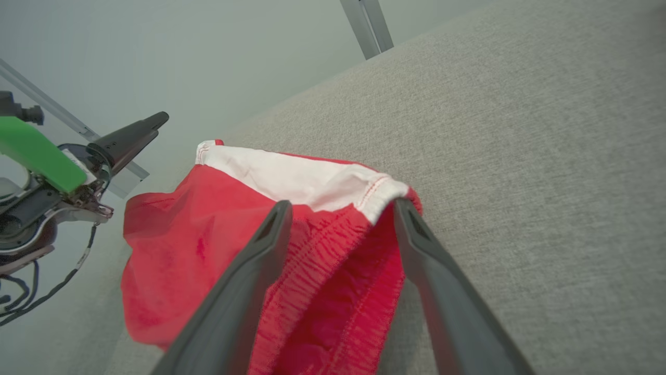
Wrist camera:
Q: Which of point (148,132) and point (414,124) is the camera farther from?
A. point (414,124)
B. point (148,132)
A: B. point (148,132)
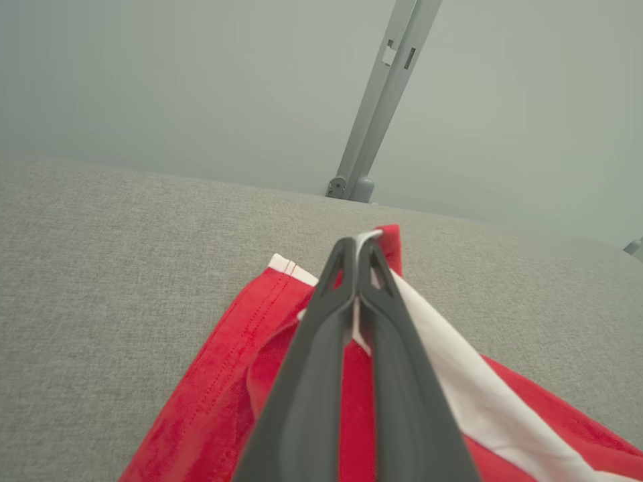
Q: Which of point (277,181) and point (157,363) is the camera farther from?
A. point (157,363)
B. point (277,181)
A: B. point (277,181)
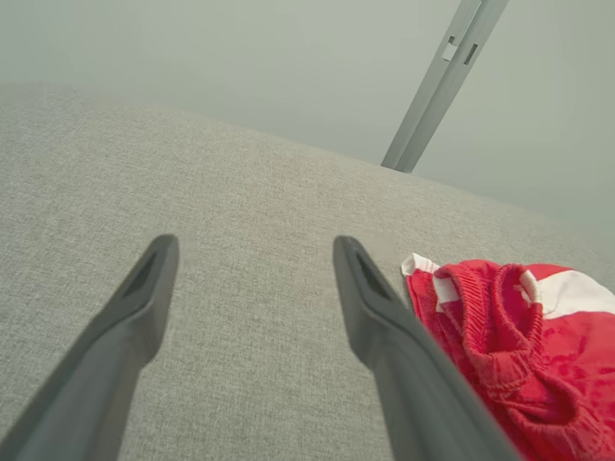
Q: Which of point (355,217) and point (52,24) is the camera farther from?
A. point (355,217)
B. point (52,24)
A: B. point (52,24)
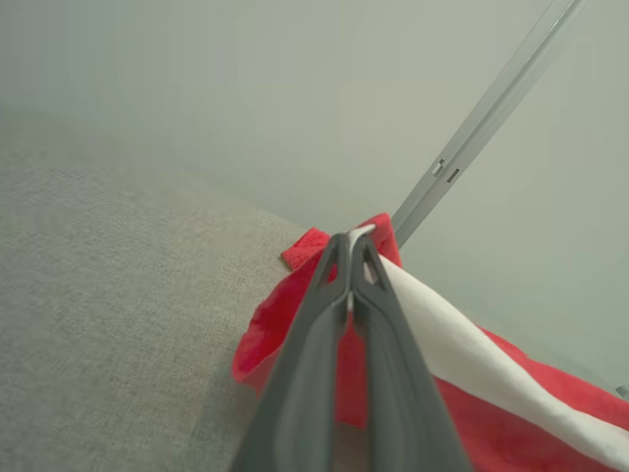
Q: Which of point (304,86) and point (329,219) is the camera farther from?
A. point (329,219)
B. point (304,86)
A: A. point (329,219)
